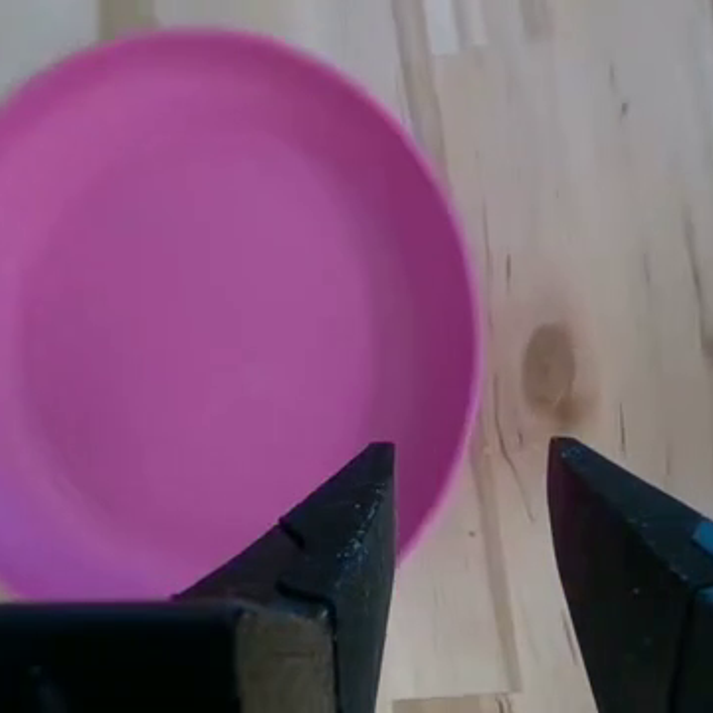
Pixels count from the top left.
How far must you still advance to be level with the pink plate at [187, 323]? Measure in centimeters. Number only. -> 11.6
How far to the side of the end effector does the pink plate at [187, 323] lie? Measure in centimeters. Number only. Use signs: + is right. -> -9.0
